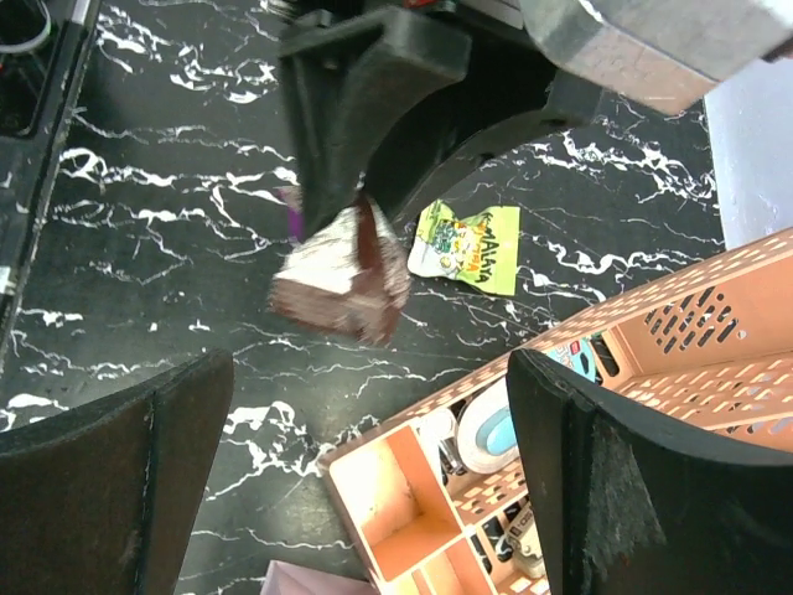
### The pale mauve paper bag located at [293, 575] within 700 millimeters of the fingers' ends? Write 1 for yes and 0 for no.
1

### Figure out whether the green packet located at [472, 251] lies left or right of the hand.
Right

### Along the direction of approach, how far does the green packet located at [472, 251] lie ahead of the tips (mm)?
246 millimeters

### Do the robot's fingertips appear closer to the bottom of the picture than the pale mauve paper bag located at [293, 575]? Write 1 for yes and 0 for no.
0

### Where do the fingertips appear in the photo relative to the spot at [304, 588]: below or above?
Above

